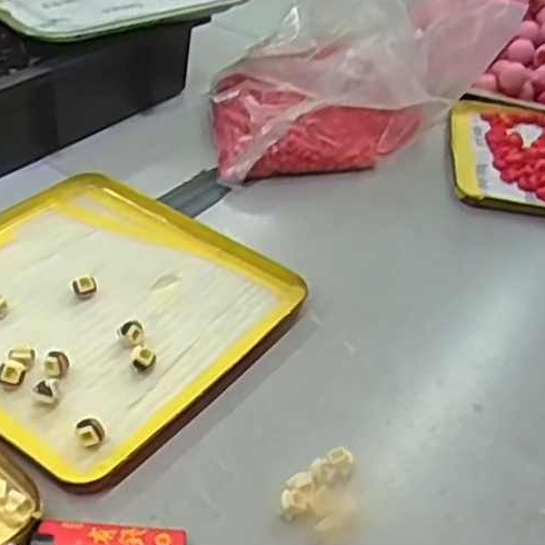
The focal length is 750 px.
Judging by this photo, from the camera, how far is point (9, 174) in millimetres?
658

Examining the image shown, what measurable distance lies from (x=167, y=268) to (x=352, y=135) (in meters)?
0.27

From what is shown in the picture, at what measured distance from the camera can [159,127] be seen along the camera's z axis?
2.471ft

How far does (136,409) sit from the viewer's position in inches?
18.10

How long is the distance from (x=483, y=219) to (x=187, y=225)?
0.829 ft

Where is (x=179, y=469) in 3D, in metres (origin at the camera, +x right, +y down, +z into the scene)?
(-0.054, 0.115, 0.431)

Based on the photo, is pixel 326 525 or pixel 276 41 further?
pixel 276 41

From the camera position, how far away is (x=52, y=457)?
1.403 feet

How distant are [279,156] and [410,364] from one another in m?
0.25

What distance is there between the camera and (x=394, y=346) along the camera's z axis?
1.736ft

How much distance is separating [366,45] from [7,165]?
0.33m

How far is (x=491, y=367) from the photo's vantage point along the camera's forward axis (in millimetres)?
521

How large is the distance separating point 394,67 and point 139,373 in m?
0.36

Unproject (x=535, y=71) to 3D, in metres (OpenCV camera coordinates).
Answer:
(0.283, -0.216, 0.826)

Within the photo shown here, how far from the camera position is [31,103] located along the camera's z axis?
0.63m

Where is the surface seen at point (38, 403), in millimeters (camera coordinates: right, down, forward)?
(-145, 81, 455)

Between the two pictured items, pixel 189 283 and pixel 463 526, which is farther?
pixel 189 283

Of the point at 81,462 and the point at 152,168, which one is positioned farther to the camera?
the point at 152,168

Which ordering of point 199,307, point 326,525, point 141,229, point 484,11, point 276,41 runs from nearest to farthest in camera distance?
point 326,525
point 199,307
point 141,229
point 484,11
point 276,41

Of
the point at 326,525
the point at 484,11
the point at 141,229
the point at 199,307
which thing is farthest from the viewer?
the point at 484,11

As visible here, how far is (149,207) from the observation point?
0.61 m

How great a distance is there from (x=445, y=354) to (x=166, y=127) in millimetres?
380

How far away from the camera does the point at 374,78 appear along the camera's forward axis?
26.71 inches
